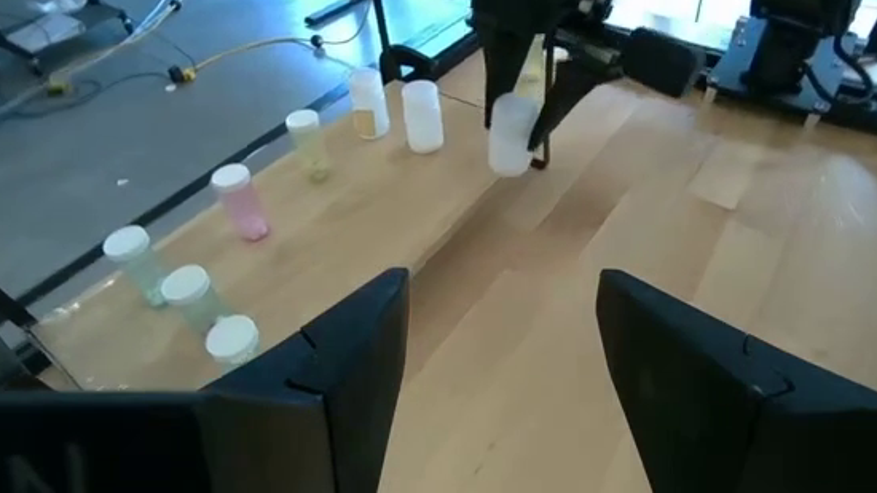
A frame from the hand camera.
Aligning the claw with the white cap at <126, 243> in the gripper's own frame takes 23 centimeters to the left and 8 centimeters down.
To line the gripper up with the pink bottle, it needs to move 18 centimeters to the left.
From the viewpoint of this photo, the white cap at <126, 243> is 34 centimeters away.
